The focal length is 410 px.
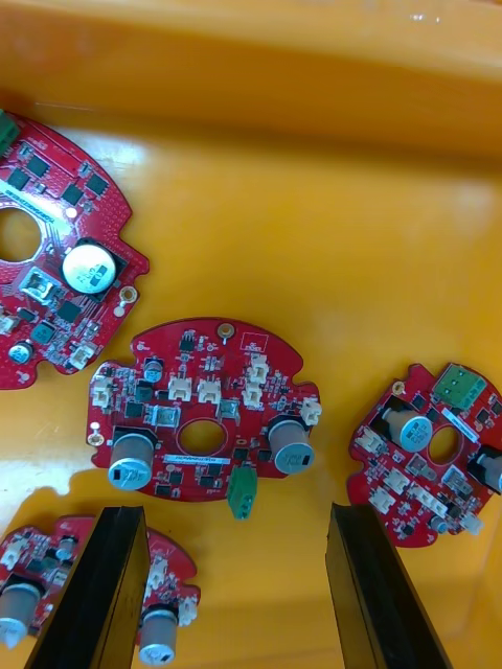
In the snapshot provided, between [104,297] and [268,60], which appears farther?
[104,297]

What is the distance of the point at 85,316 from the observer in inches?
5.73

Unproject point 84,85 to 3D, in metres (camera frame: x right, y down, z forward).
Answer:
(-0.044, -0.067, 0.113)

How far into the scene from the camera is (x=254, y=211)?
155 millimetres

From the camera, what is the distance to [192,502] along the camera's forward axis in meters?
0.186

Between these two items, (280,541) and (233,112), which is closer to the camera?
(233,112)

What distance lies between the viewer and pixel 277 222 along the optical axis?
0.157 meters

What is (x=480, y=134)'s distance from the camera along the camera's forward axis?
0.134 metres

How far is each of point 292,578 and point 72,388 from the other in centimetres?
14.9

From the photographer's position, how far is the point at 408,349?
7.20 inches

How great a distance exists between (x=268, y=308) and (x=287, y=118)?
6.9cm

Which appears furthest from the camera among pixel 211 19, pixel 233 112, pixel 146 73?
pixel 233 112

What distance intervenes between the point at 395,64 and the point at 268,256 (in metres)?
0.080

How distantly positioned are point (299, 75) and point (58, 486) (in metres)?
0.175

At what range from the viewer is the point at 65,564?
0.170 meters

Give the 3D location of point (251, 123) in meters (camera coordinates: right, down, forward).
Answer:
(0.004, -0.068, 0.140)

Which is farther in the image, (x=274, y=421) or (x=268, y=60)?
(x=274, y=421)

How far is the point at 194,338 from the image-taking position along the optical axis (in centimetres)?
15.0

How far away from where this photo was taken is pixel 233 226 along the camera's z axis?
15.5 centimetres

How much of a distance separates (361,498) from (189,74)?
6.99 inches

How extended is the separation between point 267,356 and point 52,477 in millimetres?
104

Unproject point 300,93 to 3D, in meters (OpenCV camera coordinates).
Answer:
(0.016, -0.062, 0.110)

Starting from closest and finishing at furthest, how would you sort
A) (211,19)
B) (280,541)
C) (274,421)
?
(211,19)
(274,421)
(280,541)
